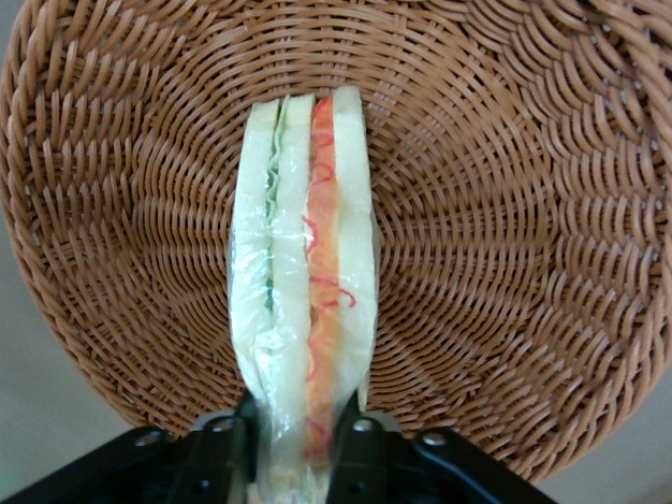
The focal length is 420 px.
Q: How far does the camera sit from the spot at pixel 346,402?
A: 13.0 cm
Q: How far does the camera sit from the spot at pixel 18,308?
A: 28.7 cm
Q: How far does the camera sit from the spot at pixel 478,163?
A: 18.8 cm
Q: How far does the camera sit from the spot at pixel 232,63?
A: 19.4 cm
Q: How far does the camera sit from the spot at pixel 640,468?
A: 24.2 cm
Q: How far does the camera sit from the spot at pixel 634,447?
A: 23.8 cm
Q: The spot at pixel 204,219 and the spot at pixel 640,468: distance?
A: 28.9 cm
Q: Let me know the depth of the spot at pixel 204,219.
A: 22.4 cm
